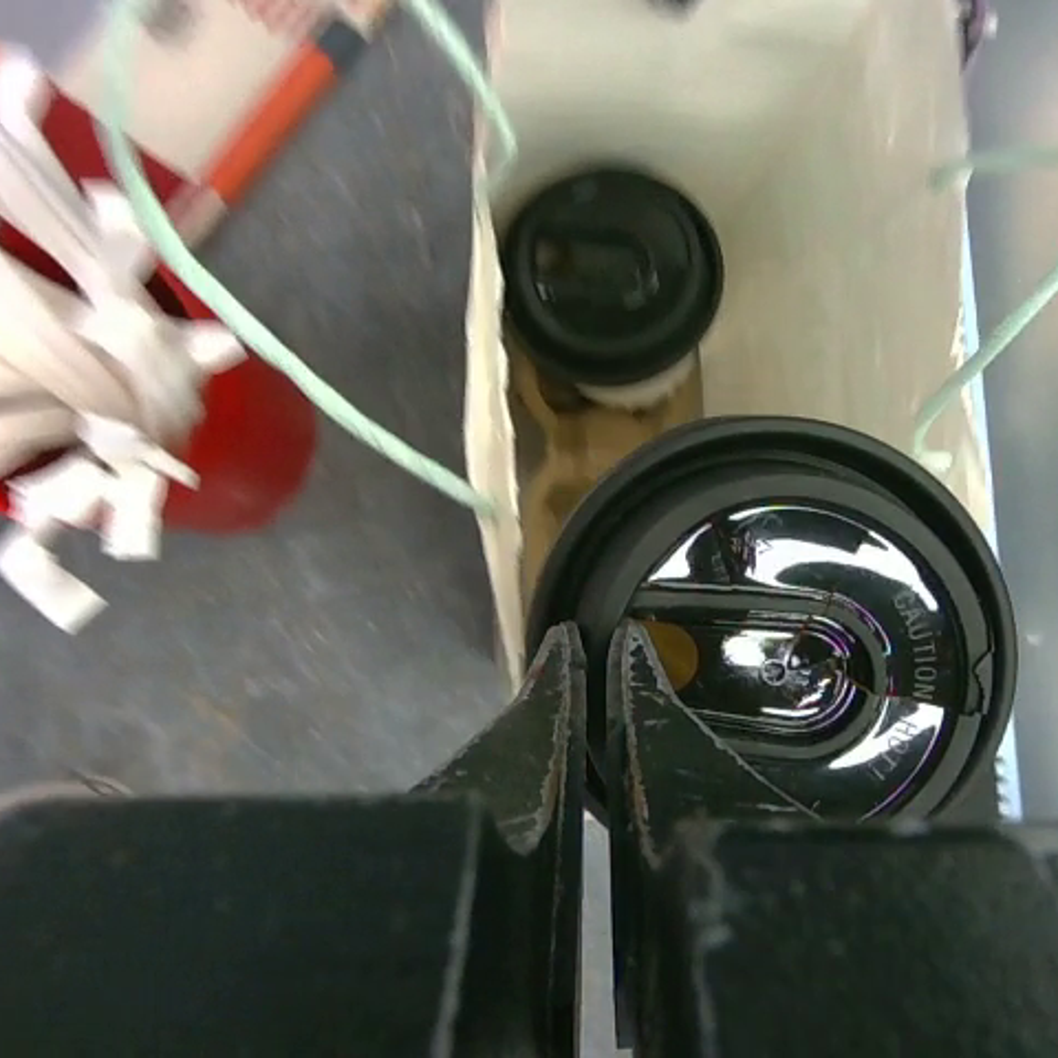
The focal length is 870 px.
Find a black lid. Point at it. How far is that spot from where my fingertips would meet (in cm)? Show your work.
Where the fingertips would meet: at (600, 640), depth ≈ 14.9 cm
Black lid: at (613, 274), depth ≈ 32.7 cm
Forward = object depth − fingertip depth = 32.7 − 14.9 = 17.8 cm
Right of the fingertips ≈ 0.3 cm
Down from the fingertips ≈ -11.6 cm
Straight-line distance = √(forward² + right² + down²) = √(17.8² + 0.3² + (-11.6)²) = 21.2 cm
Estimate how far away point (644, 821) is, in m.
0.07
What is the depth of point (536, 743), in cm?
9.3
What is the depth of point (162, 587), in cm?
44.7
